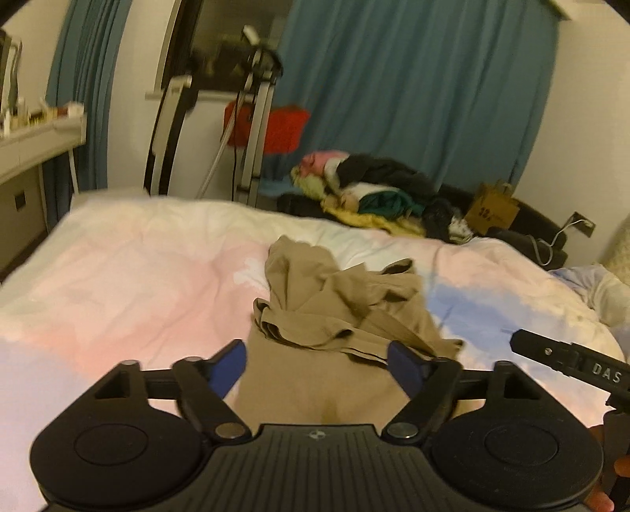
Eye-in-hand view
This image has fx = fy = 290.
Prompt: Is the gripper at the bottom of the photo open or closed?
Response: It is open.

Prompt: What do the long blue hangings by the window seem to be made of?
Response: They seem to be made of fabric.

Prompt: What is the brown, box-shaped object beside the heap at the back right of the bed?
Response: It looks like a cardboard box.

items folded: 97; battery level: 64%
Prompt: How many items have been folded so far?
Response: 97 items

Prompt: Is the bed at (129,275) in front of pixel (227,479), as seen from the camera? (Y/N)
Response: N

